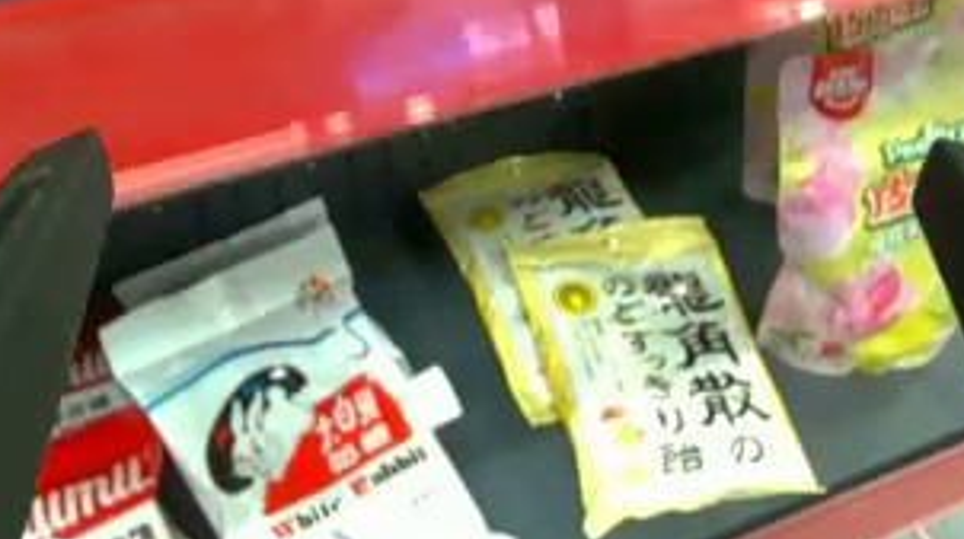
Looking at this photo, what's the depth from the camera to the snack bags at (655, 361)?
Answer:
59.1 centimeters.
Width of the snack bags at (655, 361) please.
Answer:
12.4 centimeters.
